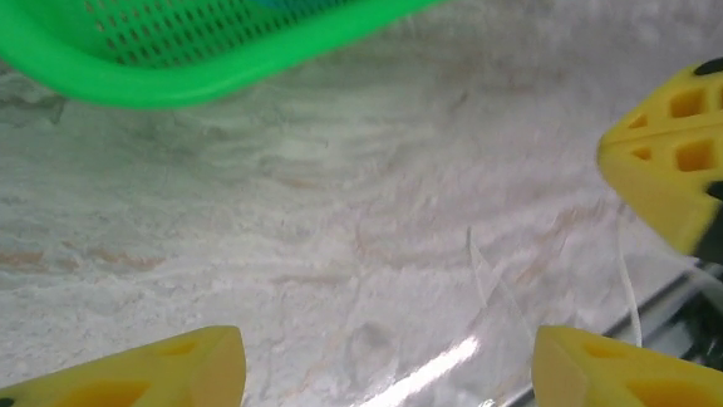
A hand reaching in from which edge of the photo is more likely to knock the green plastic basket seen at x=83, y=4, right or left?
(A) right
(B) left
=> (B) left
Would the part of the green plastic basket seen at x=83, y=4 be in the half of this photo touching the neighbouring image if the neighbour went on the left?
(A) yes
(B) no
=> (A) yes
